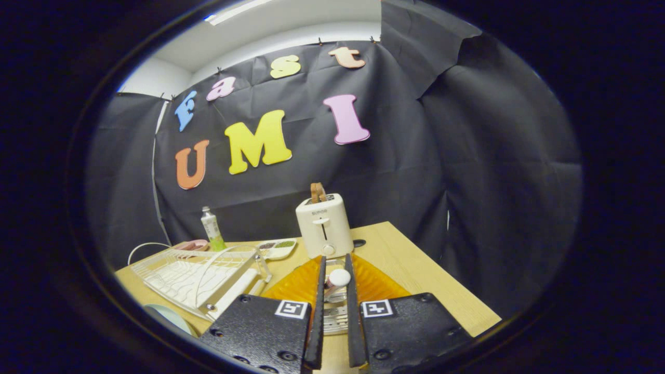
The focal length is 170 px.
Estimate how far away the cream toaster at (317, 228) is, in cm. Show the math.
Real span: about 11.3 cm
Edge pixels: (300, 233), (348, 222)
Span in the image = sqrt((348 - 300)^2 + (233 - 222)^2) = 49 px
Depth = focal length * real span / span in the image = 170 * 11.3 / 49 = 39.2 cm
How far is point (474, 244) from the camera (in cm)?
49.1
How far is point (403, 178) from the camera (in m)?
0.707
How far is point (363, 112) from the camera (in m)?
0.697
